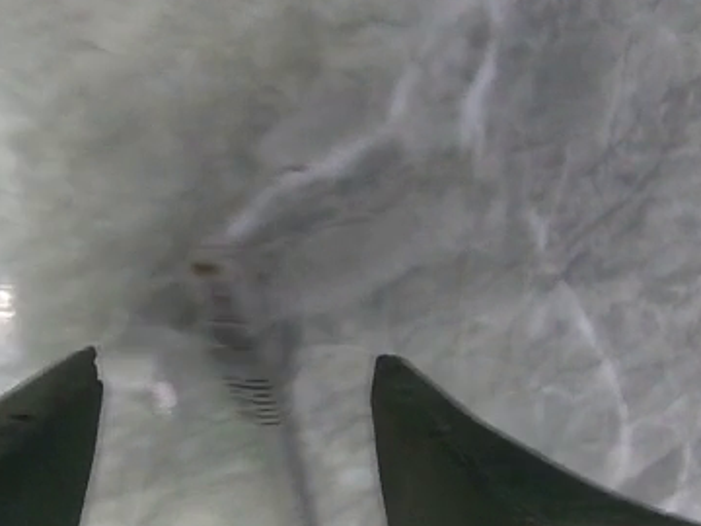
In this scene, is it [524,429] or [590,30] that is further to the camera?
[524,429]

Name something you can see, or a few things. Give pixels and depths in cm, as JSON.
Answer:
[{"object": "loose grey plug", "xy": [236, 332], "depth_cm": 16.7}]

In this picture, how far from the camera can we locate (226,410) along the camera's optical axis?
17.3 cm

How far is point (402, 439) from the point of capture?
0.11 metres

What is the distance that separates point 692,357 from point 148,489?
0.14 m

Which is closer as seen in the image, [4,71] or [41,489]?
[41,489]

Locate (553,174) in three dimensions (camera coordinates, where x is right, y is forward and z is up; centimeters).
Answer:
(4.3, 17.2, 1.9)

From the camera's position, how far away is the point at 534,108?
0.17 m

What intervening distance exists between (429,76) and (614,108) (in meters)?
0.04

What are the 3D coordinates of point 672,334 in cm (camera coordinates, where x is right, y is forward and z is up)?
(7.8, 19.6, -1.7)

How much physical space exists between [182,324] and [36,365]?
0.03 m

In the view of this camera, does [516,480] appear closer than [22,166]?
Yes

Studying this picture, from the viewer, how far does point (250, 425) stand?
0.18m

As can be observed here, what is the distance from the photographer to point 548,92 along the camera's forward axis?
16.4cm

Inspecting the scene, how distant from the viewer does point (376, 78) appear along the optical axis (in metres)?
0.15

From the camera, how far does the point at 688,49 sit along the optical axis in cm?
16.9

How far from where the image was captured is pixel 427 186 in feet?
0.54
